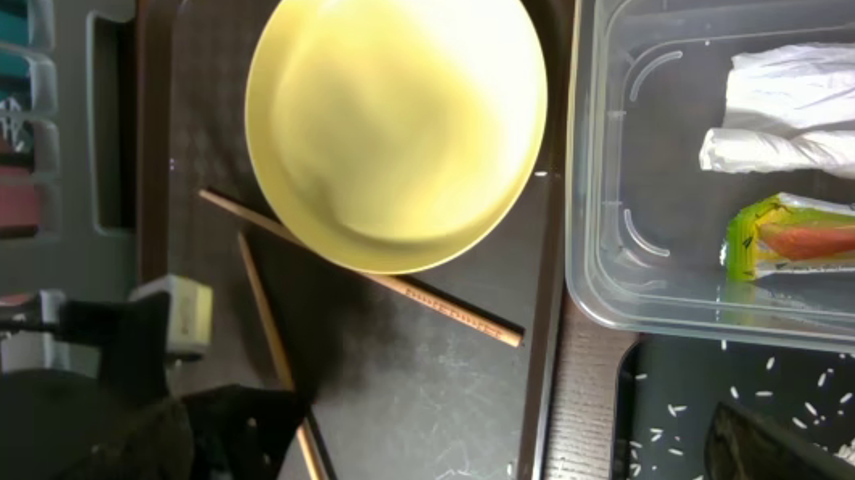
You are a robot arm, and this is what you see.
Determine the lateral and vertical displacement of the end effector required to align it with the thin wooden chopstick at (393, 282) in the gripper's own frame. left by 0.031 metres, down by 0.078 metres
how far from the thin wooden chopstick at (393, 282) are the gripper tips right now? 0.229 metres
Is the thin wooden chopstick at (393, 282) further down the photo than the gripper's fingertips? no
